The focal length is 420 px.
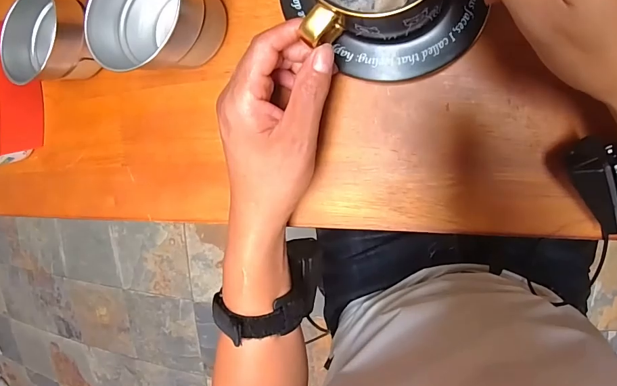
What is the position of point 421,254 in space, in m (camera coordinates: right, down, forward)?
(0.133, 0.071, 0.472)

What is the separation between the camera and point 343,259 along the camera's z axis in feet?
1.736

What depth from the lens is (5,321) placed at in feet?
5.838

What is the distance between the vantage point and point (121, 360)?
1.490m

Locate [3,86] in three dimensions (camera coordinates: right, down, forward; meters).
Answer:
(-0.295, -0.110, 0.312)

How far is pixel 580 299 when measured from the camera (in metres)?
0.450

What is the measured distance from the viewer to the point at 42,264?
1.521 meters

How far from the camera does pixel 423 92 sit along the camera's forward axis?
0.275 m

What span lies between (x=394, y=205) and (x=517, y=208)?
92 mm

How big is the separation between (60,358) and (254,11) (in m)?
1.992

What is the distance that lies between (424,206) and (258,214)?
11.8 cm

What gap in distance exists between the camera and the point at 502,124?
0.868 feet

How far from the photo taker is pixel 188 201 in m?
0.343

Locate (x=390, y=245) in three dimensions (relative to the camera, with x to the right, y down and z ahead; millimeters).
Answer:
(100, 63, 496)

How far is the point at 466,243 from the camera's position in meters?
0.457
